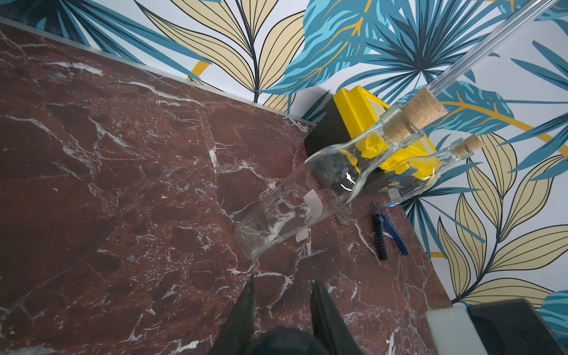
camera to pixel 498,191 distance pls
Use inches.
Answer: around 21.4 in
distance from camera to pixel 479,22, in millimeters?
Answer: around 525 mm
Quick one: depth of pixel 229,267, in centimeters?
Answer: around 27.6 cm
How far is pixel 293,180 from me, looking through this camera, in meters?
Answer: around 0.203 m
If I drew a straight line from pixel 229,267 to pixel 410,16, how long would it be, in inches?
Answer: around 24.6 in
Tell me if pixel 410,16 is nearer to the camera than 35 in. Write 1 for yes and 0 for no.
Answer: 1
